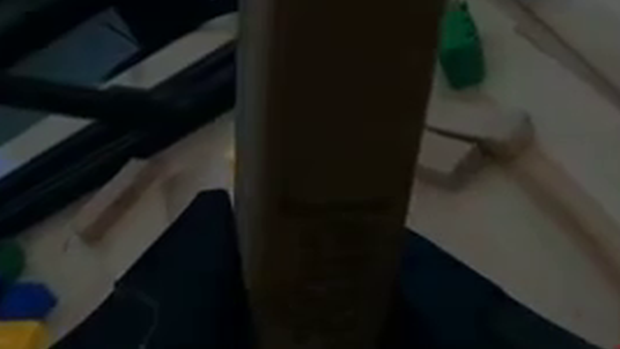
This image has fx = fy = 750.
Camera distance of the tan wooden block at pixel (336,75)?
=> The tan wooden block at pixel (336,75) sits about 6.6 cm away.
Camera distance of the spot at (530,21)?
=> The spot at (530,21) sits about 51.4 cm away.
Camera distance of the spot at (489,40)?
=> The spot at (489,40) sits about 52.0 cm away.
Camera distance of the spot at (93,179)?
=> The spot at (93,179) sits about 61.7 cm away.
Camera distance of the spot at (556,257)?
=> The spot at (556,257) sits about 37.4 cm away.
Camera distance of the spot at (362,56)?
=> The spot at (362,56) sits about 6.5 cm away.
